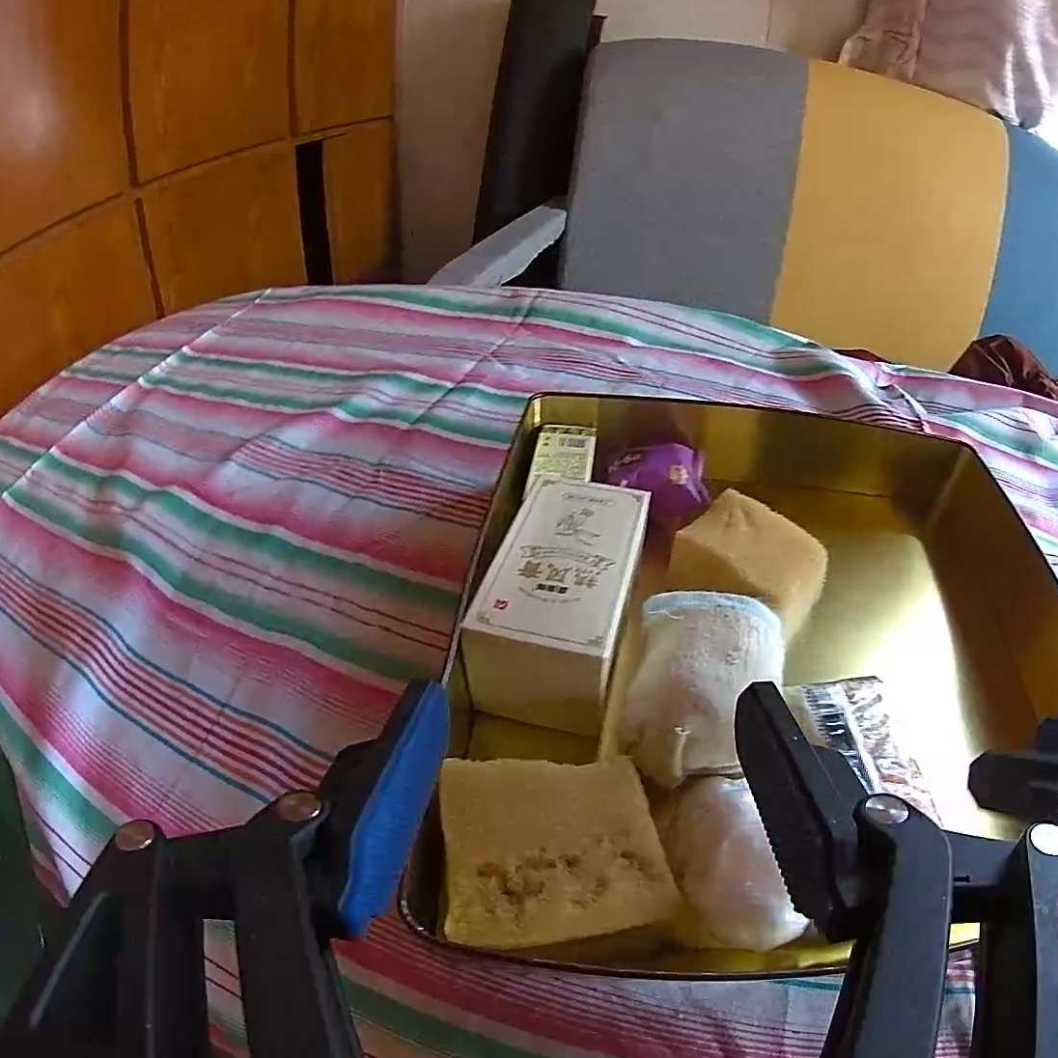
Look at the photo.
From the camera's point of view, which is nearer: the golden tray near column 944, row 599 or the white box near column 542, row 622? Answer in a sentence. Of the white box near column 542, row 622 and the golden tray near column 944, row 599, the one nearer the lens is the white box.
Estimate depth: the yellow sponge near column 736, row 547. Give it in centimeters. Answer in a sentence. The z-distance from the camera to the yellow sponge near column 736, row 547 is 26.2 centimeters.
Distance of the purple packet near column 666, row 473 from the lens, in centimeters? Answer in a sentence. The purple packet near column 666, row 473 lies at roughly 30.7 centimeters from the camera.
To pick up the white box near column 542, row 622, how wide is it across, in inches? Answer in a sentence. The estimated width of the white box near column 542, row 622 is 2.1 inches.
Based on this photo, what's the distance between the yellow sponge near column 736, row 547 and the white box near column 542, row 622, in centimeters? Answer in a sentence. In the real scene, the yellow sponge near column 736, row 547 and the white box near column 542, row 622 are separated by 10.4 centimeters, point to point.
